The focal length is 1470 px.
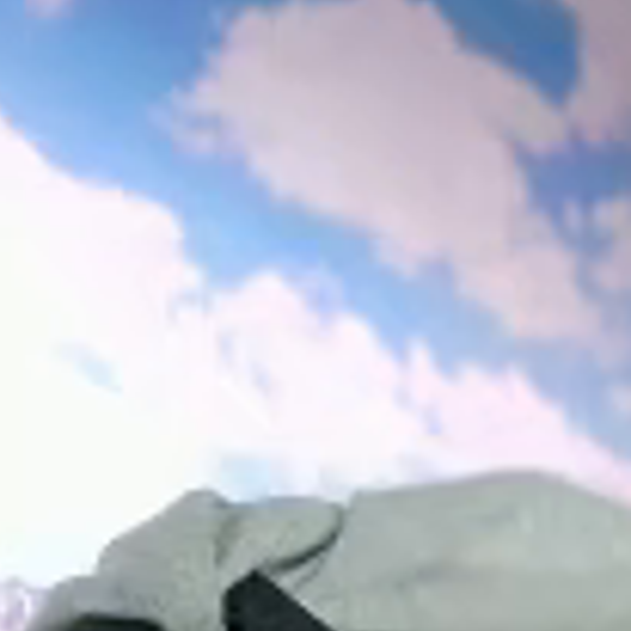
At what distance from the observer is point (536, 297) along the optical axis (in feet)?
1.81

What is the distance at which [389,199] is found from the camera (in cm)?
54.1

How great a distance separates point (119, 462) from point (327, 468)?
7.6cm

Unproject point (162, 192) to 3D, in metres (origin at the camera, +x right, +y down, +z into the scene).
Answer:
(-0.053, -0.042, 0.506)

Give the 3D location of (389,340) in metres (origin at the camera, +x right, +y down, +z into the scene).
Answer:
(0.026, 0.009, 0.524)

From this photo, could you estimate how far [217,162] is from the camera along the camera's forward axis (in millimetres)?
517

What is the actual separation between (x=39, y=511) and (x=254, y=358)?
9.8 centimetres

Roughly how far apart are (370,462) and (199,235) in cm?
9.8

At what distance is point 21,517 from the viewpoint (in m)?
0.45

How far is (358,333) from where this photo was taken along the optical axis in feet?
1.71

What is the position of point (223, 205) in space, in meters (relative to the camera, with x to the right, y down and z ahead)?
(-0.032, -0.038, 0.513)

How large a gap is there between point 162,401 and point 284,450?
0.05 meters

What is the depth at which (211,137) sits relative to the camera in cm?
52.1

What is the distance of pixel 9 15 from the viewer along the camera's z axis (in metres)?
0.50

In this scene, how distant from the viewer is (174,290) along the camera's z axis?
504 mm

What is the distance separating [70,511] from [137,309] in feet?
0.26

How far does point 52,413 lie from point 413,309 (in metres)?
0.14

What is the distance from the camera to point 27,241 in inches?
19.00
